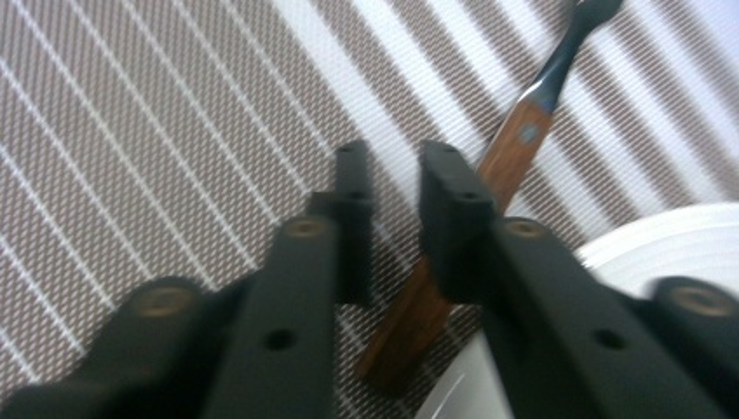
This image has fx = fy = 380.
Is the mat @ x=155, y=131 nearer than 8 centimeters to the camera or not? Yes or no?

no

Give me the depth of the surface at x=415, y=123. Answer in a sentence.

The estimated depth of the surface at x=415, y=123 from the camera is 12.0 centimeters.

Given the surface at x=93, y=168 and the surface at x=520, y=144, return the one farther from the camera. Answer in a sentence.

Of the surface at x=93, y=168 and the surface at x=520, y=144, the camera is farther from the surface at x=520, y=144.

